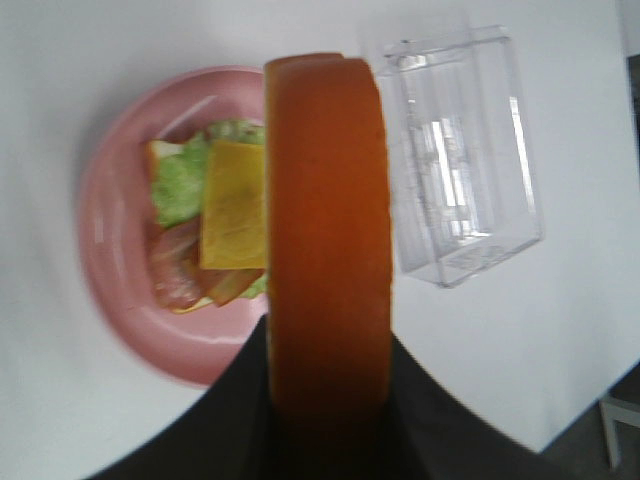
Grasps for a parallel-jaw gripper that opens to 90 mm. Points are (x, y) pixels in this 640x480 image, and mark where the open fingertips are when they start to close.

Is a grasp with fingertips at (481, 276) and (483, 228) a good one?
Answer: Yes

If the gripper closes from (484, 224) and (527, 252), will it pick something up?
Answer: Yes

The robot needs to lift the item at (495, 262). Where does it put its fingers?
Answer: [[475, 287], [478, 222]]

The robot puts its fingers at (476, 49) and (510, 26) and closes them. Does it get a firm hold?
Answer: Yes

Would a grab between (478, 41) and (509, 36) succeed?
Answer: Yes

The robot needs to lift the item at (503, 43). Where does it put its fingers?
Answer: [[493, 18], [500, 72]]

